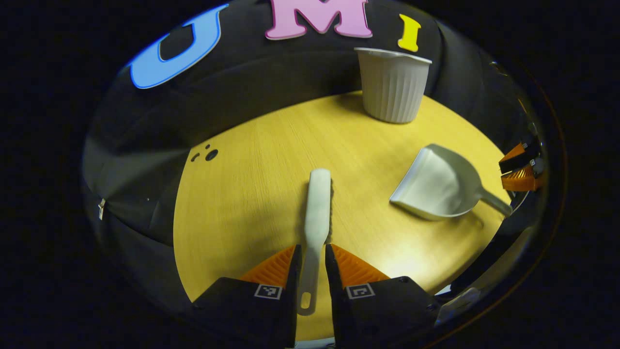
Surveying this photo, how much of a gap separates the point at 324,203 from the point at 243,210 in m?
0.161

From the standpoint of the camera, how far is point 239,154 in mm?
373

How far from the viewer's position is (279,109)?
48.1 centimetres

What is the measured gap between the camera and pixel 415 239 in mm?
189

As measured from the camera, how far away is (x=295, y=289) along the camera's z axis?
0.245 ft

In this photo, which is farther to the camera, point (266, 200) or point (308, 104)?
point (308, 104)

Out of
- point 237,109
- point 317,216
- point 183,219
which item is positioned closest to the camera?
point 317,216

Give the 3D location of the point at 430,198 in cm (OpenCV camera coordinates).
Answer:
(22.5, 4.5, 22.1)

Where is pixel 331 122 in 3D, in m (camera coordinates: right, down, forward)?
(0.059, -0.169, 0.394)

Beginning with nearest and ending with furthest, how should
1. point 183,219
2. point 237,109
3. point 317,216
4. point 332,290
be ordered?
1. point 332,290
2. point 317,216
3. point 183,219
4. point 237,109

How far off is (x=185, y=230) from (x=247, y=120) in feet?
1.395

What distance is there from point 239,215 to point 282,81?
0.433 metres

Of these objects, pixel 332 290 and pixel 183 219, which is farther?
pixel 183 219

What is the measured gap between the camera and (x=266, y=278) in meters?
0.084

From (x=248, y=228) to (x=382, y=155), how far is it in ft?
1.015

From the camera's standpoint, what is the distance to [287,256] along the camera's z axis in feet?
0.401

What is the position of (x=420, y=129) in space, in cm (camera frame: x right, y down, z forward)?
(30.7, -15.0, 33.2)

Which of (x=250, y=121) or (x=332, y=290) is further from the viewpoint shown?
(x=250, y=121)

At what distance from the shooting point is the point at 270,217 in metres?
0.255

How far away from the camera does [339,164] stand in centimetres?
30.5

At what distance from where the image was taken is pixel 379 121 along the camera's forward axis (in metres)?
0.378

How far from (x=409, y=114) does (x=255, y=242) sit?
50.1 cm

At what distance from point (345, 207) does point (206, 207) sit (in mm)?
294
